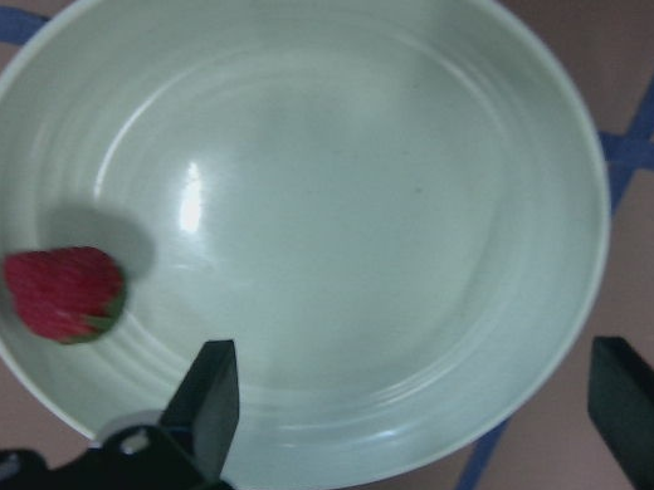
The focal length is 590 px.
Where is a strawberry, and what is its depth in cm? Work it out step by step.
Pixel: (67, 292)
Opposite edges: (61, 248), (69, 343)
Size in the image = √((69 - 61)² + (343 - 248)²) = 95 px
Actual size ≈ 3.1 cm
Distance = focal length · actual size / size in the image = 590 · 3.1 / 95 = 19.3 cm
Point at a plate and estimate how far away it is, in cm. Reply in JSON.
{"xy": [332, 161], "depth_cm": 19.0}
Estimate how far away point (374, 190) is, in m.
0.20
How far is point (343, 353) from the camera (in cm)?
22.6
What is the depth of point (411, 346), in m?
0.23
